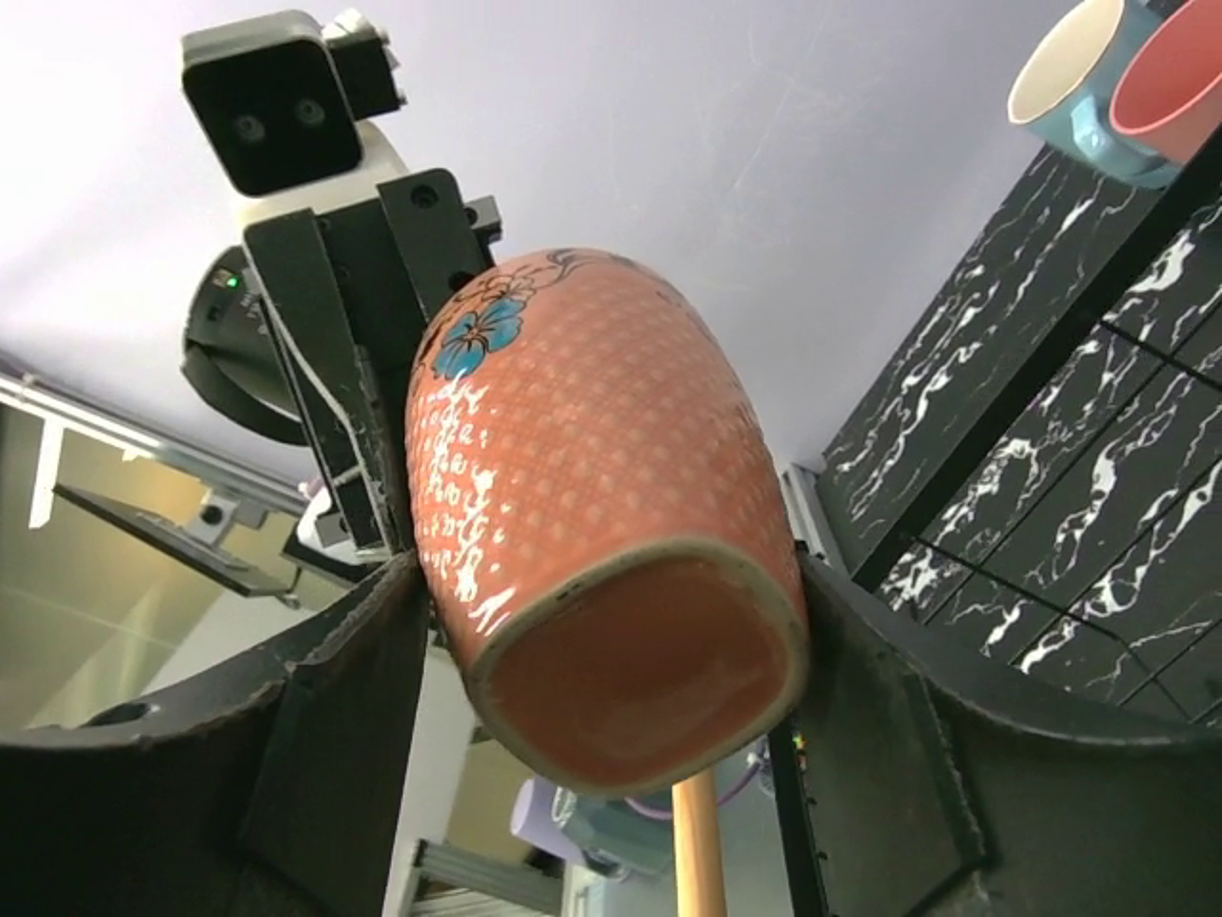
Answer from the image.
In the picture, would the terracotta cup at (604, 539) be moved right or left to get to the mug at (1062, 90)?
right
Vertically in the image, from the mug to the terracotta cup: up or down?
down
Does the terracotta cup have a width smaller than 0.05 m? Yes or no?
no
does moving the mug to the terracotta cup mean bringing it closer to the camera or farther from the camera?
closer
